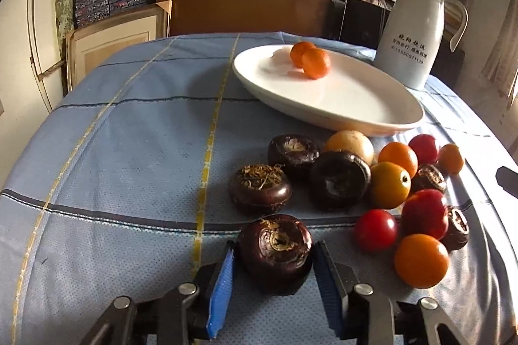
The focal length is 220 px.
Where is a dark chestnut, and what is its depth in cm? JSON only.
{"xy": [275, 245], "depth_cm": 11.3}
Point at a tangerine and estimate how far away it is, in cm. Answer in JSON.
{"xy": [422, 260], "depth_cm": 11.1}
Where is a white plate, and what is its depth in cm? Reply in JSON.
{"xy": [355, 95], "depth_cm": 28.6}
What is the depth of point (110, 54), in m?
0.745
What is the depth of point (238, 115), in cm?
22.3
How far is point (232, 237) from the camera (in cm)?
13.7
